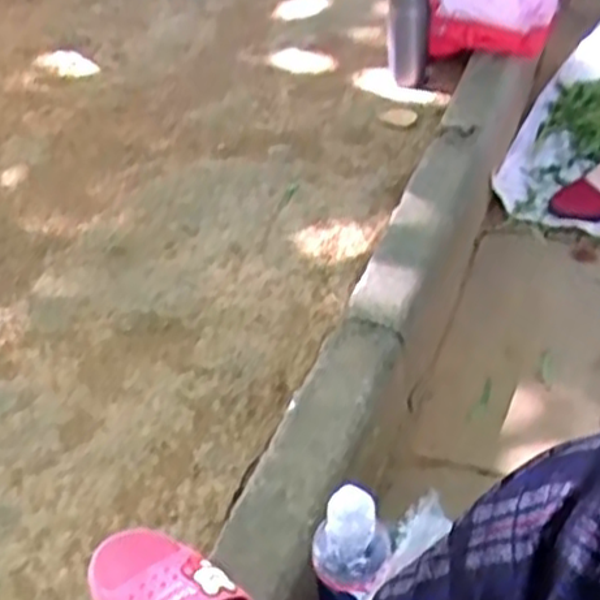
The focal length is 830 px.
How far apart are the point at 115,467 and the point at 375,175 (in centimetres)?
63.8

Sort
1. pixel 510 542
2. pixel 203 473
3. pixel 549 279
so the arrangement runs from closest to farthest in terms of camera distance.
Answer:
pixel 510 542
pixel 203 473
pixel 549 279

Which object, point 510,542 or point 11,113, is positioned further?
point 11,113

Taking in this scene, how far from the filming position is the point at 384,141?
1.367 metres

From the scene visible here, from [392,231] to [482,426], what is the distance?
28.0 centimetres

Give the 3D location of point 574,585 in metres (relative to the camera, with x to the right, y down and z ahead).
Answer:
(0.124, 0.129, 0.366)

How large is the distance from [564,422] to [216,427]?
414 millimetres

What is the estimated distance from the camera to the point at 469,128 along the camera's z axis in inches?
50.31

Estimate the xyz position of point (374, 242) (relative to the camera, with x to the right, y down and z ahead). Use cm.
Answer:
(10.1, -7.8, 112.2)

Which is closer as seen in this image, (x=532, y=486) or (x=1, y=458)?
(x=532, y=486)

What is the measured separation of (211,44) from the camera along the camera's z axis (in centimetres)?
170.8

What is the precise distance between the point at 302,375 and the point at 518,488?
539 millimetres

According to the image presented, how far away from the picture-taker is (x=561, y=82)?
1700 millimetres

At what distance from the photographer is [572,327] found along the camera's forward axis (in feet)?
3.741

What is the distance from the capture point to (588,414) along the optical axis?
984 millimetres

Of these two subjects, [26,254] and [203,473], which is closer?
[203,473]

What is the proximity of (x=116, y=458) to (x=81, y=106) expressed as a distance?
2.865 feet

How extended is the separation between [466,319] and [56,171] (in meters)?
0.720

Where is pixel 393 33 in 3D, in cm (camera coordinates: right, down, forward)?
(16.1, -45.9, 142.4)

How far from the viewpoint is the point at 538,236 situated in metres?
1.267

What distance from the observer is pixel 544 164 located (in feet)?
4.635

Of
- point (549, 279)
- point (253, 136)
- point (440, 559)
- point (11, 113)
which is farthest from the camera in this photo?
point (11, 113)

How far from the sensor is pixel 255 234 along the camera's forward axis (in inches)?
46.98
